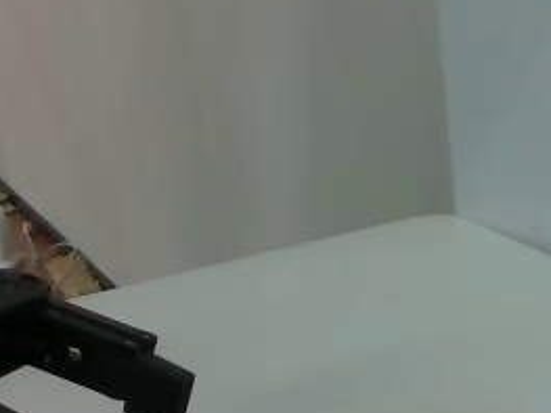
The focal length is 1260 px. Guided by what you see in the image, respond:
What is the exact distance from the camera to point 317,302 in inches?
27.89

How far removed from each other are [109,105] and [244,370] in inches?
50.94

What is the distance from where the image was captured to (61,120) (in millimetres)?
2173

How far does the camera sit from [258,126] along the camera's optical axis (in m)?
1.378

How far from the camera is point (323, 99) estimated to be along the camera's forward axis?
120.9 centimetres

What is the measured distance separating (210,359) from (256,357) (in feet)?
0.077

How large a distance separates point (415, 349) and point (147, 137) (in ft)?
3.823

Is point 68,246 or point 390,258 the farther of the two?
point 68,246

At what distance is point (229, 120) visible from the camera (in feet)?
4.775

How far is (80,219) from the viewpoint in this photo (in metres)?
2.223

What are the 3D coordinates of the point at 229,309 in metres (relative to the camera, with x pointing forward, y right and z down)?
(0.712, -0.026, 0.057)

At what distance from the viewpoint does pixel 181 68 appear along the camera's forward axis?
156.4cm

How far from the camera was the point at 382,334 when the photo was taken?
0.654 meters

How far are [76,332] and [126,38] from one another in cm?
137.9

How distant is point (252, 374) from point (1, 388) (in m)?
0.123

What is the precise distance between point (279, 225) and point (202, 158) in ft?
0.713

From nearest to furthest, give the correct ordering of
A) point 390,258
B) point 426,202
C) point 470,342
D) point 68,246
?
point 470,342 → point 390,258 → point 426,202 → point 68,246

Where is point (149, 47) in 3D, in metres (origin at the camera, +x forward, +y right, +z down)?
(1.659, -0.156, -0.199)

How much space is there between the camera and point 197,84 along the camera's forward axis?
152.3 cm

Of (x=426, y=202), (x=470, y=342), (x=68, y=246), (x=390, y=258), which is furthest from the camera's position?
(x=68, y=246)

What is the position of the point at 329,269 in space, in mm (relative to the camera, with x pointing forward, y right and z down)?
(760, 32, 37)

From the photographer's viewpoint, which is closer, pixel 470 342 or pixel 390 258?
pixel 470 342
